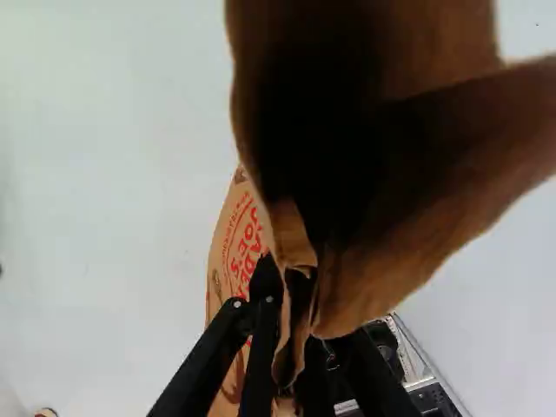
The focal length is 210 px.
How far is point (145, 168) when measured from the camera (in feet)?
2.01

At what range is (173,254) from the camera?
0.67m

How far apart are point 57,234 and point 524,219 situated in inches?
55.40

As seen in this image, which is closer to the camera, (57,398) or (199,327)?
(199,327)

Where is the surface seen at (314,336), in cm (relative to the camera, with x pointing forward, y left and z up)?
(10.6, -1.4, -6.2)

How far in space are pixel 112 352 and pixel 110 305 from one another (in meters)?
0.20

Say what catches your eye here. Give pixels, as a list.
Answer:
- bag (374, 173)

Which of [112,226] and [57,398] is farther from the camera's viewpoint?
[57,398]

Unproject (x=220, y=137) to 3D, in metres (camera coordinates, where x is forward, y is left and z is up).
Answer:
(0.590, 0.189, 0.221)

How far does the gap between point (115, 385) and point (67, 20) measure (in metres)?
1.22

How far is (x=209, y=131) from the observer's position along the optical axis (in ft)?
1.93

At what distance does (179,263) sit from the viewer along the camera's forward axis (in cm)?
67.0

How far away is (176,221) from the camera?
2.109 ft

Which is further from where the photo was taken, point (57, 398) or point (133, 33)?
point (57, 398)

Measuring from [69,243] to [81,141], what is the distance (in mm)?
336

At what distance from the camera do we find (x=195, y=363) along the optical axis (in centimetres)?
9.2

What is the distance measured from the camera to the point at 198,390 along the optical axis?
0.08 metres

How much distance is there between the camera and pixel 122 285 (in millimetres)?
692
